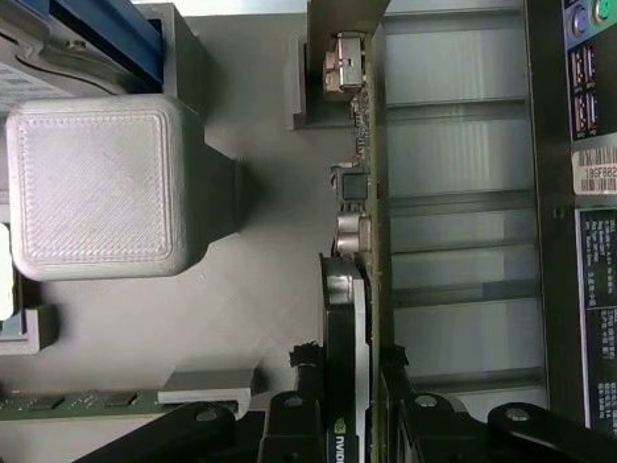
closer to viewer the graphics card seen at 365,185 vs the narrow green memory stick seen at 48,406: the graphics card
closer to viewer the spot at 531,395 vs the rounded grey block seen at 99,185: the rounded grey block seen at 99,185
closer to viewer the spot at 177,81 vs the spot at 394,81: the spot at 177,81
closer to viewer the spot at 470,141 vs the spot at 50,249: the spot at 50,249
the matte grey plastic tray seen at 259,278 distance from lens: 22.3 centimeters
